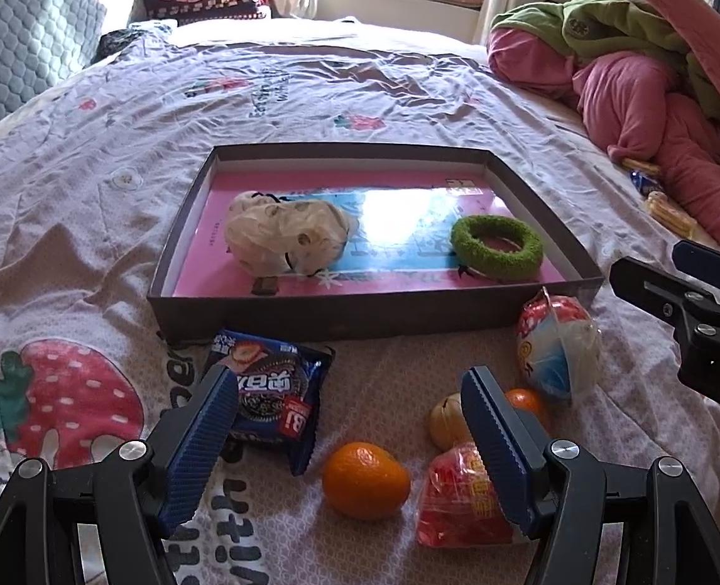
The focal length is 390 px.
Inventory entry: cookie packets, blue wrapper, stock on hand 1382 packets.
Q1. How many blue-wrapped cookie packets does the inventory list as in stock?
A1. 1382 packets

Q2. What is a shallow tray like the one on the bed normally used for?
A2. It is normally used for holding or carrying small items together.

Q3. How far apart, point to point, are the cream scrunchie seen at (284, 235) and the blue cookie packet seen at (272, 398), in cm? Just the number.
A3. 9.7

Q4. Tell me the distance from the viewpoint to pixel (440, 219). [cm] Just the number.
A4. 33.4

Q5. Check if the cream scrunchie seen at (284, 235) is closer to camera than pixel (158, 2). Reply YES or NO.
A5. YES

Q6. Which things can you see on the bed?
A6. There is a shallow tray, a fuzzy green ring, a plastic-wrapped bundle, a blue cookie packet, a red packet, some orange fruit and a pile of pink and green fabric.

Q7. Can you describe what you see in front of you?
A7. I see a bed with a strawberry-patterned sheet, holding a shallow dark tray with a couple of items inside it and some snacks and fruit in front of it.

